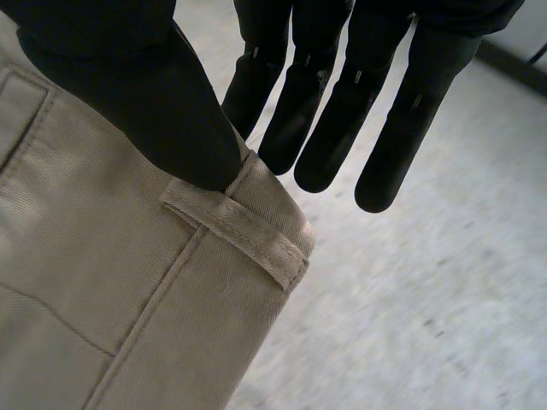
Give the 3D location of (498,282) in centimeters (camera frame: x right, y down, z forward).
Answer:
(44.5, 15.6, 65.1)

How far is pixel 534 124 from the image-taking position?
0.986 m

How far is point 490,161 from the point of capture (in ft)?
2.780

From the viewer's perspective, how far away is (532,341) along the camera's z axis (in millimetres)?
595

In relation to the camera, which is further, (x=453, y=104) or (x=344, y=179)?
(x=453, y=104)

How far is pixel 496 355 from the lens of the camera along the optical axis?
22.37 inches

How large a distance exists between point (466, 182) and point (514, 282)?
0.244m

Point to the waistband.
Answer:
(171, 282)

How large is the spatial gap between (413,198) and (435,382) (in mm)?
357

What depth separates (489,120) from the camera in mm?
947

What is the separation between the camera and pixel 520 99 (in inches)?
41.15

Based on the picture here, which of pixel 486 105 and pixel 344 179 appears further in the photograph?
pixel 486 105

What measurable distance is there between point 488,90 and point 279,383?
106.0cm

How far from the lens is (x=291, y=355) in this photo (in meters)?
0.506

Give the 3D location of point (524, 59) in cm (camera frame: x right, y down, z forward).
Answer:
(80.9, -45.6, 106.3)

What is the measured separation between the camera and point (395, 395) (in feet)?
1.649

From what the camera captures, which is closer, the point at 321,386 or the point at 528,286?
the point at 321,386

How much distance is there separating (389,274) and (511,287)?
0.259 metres
